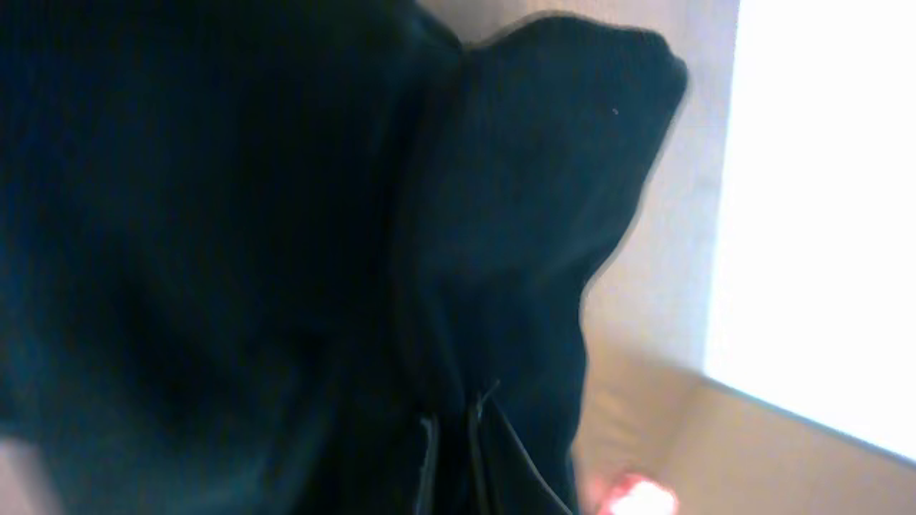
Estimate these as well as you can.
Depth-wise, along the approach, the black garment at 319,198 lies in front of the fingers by 5.9 centimeters.
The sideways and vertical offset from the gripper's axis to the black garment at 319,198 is 4.0 centimeters left and 3.0 centimeters up.
